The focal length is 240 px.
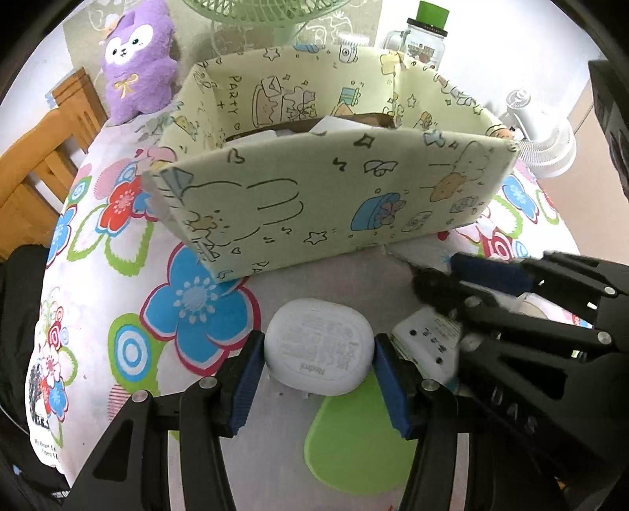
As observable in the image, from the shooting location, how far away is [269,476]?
0.104 metres

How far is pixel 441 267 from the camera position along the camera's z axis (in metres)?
0.166

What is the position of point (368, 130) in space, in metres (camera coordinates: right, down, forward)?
(0.018, -0.051, 0.073)

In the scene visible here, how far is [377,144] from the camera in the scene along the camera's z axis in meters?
0.076

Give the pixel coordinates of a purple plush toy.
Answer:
(137, 67)

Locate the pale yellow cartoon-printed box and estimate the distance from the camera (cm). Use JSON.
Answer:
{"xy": [334, 196], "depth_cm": 9.8}

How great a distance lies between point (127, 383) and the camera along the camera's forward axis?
11.6cm

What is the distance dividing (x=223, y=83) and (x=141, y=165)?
13.6 cm

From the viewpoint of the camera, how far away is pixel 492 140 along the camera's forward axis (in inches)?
3.36

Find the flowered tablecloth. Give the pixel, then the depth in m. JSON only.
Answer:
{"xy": [129, 314], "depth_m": 0.135}

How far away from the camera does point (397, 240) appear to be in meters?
0.161

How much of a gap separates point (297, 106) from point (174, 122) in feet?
0.460

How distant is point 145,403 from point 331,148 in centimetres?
10.7

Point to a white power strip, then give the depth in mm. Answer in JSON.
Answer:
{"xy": [429, 346], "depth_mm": 115}

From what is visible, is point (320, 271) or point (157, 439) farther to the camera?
point (320, 271)

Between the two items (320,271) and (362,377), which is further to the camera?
(320,271)

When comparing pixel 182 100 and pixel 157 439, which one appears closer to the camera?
pixel 157 439

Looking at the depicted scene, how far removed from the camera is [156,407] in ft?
0.200

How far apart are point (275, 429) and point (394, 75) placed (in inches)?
11.95

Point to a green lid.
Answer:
(432,15)

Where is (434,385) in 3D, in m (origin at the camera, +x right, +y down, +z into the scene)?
(0.040, 0.038, 0.069)

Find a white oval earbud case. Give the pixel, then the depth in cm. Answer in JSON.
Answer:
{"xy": [318, 348], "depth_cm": 10.2}

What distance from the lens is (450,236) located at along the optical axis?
0.179m
